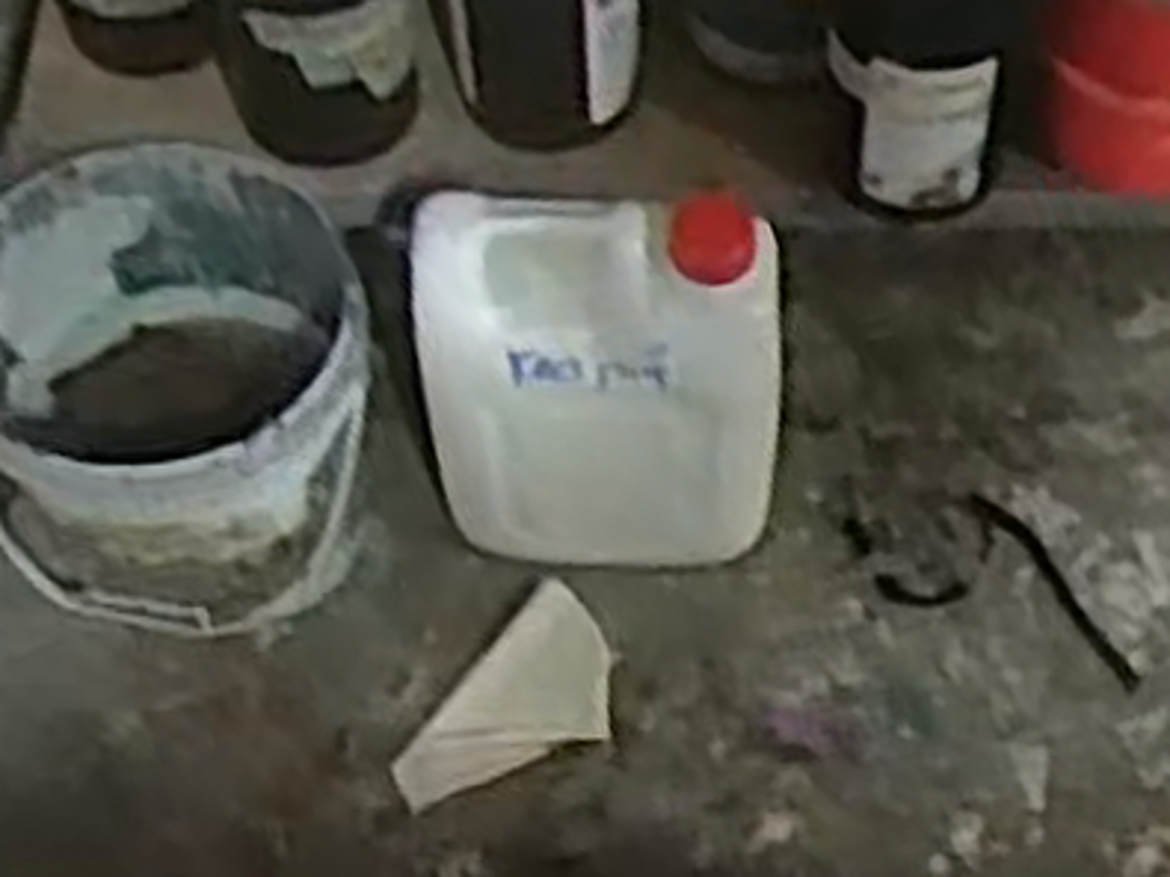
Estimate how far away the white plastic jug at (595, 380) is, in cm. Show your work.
Endpoints: (595, 200), (595, 569)
Physical size ≈ 20.8 cm
Size in the image = 569 − 200 = 369 px
Focal length ≈ 2190 px
Distance from the camera = focal length × physical size ÷ size in the image = 2190 × 20.8 ÷ 369 = 123.4 cm
